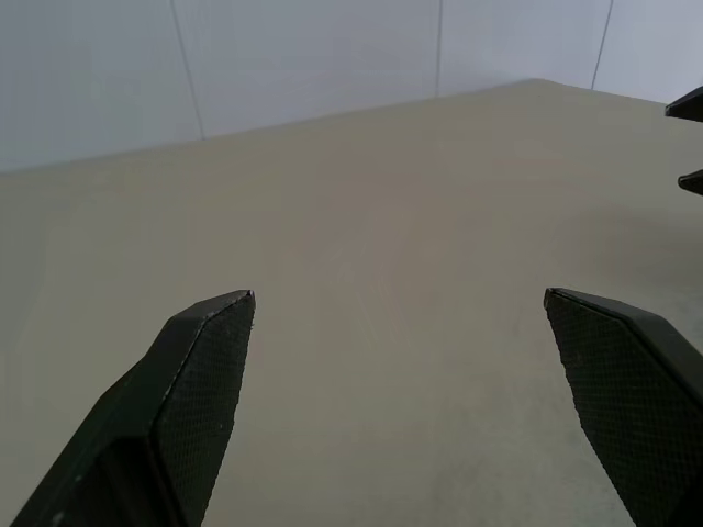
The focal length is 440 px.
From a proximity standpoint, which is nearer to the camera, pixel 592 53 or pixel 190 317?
pixel 190 317

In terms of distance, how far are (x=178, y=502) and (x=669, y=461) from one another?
0.073 meters

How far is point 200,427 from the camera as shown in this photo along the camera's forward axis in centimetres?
7.0

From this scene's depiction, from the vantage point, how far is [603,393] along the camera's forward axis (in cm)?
8.0

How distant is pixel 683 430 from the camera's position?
0.200 feet

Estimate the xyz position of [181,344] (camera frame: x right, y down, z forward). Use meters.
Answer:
(-0.028, 0.013, 0.070)

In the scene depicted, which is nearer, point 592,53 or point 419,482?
point 419,482

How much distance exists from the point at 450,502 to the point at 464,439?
2.8 cm

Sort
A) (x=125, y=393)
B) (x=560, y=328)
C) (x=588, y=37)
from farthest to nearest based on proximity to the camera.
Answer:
(x=588, y=37)
(x=560, y=328)
(x=125, y=393)

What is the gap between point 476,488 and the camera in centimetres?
16.6

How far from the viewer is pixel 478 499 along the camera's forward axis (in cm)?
16.3

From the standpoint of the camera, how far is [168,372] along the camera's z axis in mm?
65

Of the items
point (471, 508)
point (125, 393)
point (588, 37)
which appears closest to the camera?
point (125, 393)

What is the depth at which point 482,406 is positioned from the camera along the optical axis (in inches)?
7.78

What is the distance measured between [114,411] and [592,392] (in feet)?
0.275

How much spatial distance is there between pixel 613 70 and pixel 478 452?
3.050ft

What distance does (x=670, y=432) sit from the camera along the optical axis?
63mm

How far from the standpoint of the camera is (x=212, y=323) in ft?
0.258

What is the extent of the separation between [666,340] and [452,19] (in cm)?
74.8

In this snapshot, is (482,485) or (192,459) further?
(482,485)

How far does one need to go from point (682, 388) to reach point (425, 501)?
0.126 meters

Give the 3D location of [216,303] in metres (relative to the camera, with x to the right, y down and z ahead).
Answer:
(-0.027, 0.007, 0.087)

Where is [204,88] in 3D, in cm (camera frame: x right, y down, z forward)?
(-20.3, -24.6, 59.5)
